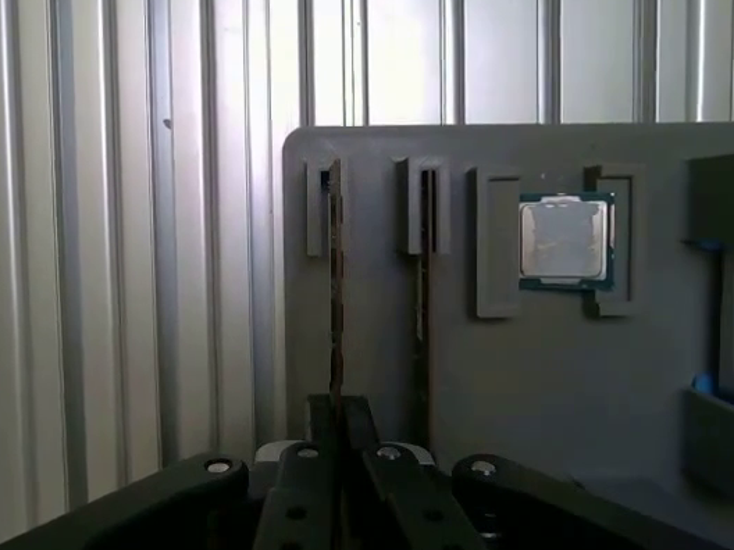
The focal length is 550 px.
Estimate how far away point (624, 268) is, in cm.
20.9
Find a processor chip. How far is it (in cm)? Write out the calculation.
Pixel: (566, 229)
Opposite edges: (566, 195), (566, 288)
Size in pixels = 288 - 195 = 93 px
Physical size ≈ 3.6 cm
Distance = focal length × physical size / size in pixels = 550 × 3.6 / 93 = 21.3 cm
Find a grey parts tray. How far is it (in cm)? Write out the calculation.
Pixel: (563, 382)
Opposite edges: (287, 306), (712, 306)
Size in pixels = 712 - 287 = 425 px
Physical size ≈ 17.1 cm
Distance = focal length × physical size / size in pixels = 550 × 17.1 / 425 = 22.1 cm
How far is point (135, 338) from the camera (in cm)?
22.6
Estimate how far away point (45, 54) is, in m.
0.221
